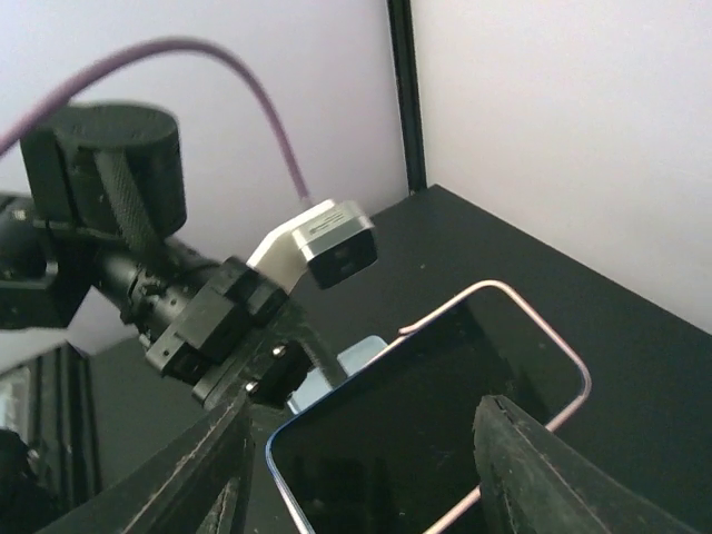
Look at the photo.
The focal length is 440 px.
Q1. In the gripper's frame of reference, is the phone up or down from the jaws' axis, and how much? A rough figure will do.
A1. 3 inches down

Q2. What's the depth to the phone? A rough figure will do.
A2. 7 inches

